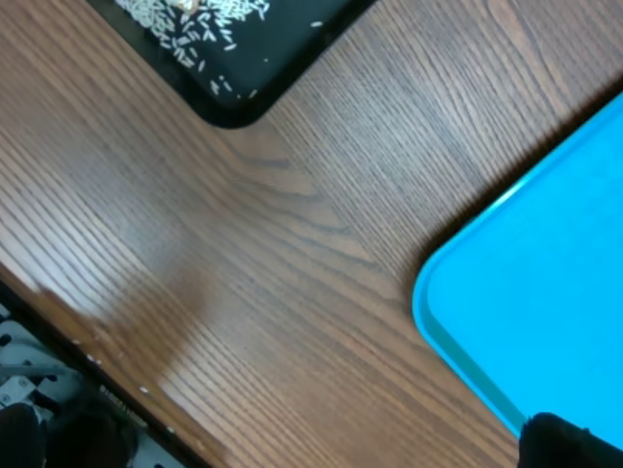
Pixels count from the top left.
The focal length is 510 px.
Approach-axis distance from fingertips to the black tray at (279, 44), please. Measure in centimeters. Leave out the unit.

25.6

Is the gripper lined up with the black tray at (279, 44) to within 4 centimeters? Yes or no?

No

